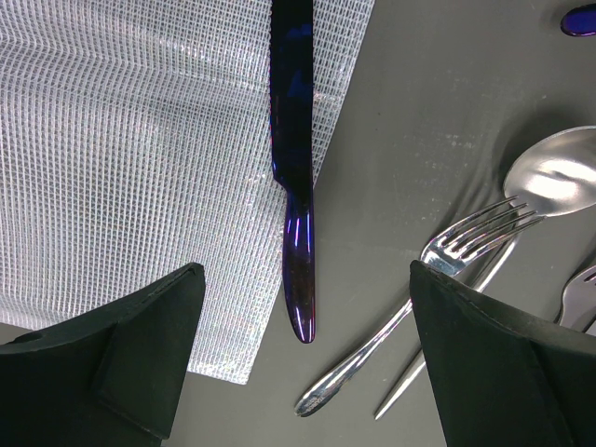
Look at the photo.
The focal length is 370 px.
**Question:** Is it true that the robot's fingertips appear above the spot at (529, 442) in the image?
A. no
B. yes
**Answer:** B. yes

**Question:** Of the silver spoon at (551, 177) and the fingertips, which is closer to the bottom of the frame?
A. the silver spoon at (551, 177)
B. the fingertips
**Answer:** B. the fingertips

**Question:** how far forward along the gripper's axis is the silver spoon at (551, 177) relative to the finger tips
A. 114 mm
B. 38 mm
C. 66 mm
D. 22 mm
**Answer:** B. 38 mm

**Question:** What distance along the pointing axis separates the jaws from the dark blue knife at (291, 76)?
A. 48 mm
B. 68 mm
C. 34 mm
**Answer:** B. 68 mm

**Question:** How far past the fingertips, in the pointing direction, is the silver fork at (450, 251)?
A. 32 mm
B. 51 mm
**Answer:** A. 32 mm

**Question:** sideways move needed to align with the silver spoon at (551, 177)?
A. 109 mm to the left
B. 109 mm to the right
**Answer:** B. 109 mm to the right

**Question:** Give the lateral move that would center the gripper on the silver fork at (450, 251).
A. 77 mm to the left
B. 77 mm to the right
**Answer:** B. 77 mm to the right

